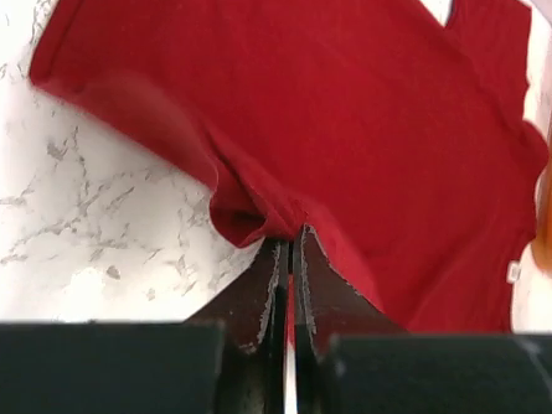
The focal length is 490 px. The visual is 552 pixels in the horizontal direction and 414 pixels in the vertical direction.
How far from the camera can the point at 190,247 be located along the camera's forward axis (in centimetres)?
35.8

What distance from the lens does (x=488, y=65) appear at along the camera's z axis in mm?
593

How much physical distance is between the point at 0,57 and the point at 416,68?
0.388 m

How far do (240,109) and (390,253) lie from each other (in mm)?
220

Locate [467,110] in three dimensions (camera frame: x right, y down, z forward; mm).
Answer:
(229, -115, 565)

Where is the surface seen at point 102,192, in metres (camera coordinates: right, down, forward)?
(-0.112, -0.010, 0.318)

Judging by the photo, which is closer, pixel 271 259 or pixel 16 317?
pixel 271 259

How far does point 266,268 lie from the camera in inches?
4.19

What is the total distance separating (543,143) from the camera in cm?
65.5

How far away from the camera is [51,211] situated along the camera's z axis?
301 millimetres

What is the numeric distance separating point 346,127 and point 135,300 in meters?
0.238

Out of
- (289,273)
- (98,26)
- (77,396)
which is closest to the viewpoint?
(77,396)

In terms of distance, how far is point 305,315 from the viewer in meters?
0.082

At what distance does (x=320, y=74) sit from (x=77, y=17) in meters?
0.205

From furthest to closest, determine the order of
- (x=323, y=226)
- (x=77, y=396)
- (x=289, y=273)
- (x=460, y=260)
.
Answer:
(x=460, y=260)
(x=323, y=226)
(x=289, y=273)
(x=77, y=396)

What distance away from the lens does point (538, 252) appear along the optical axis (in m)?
0.673

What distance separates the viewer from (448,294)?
553mm

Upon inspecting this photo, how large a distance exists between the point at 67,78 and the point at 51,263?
0.114 m

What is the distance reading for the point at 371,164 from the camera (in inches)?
18.47

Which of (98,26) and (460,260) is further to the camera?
(460,260)

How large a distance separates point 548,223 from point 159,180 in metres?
0.562

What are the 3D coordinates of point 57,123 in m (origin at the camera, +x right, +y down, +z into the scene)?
(-0.134, -0.052, 0.300)

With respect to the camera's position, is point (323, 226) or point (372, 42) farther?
point (372, 42)
